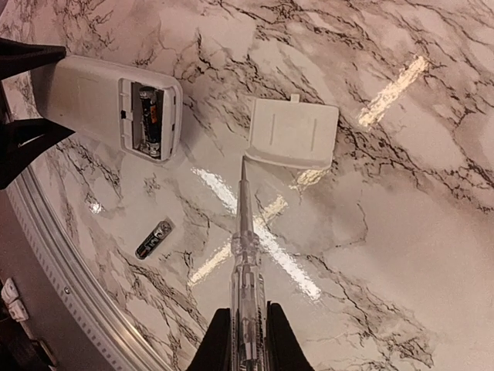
**How about the small white squarish battery cover at (292, 131), does it exceed 2.6 centimetres across? Yes or no?**
yes

**If I'm looking through this camera, how far away is the small white squarish battery cover at (292, 131)?**
14.3 centimetres

